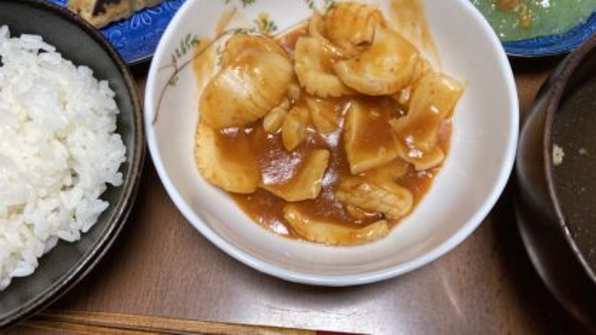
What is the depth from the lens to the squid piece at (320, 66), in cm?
21.0
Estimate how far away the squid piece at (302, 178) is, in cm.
19.9
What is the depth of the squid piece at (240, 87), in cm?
20.5
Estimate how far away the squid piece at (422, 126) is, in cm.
20.9
